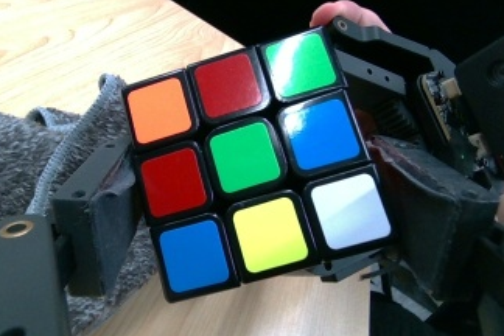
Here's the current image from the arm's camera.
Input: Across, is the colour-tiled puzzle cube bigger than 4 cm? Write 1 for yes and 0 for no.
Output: 1
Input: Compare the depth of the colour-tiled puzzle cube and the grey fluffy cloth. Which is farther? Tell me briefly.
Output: The more distant is the grey fluffy cloth.
